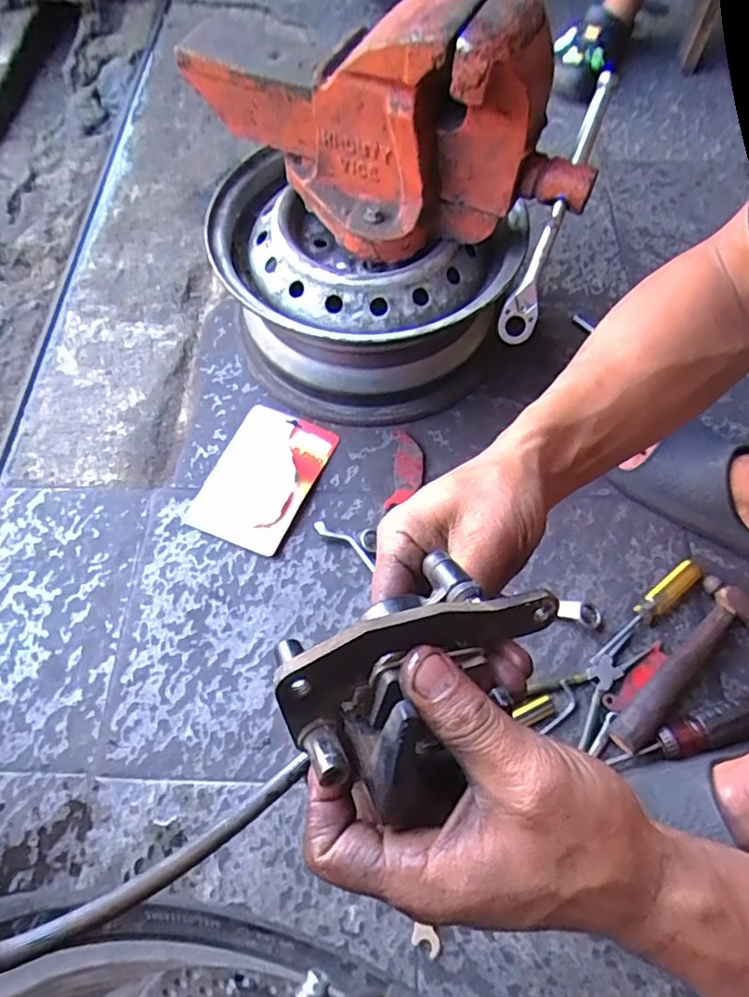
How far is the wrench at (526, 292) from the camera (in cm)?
59.2
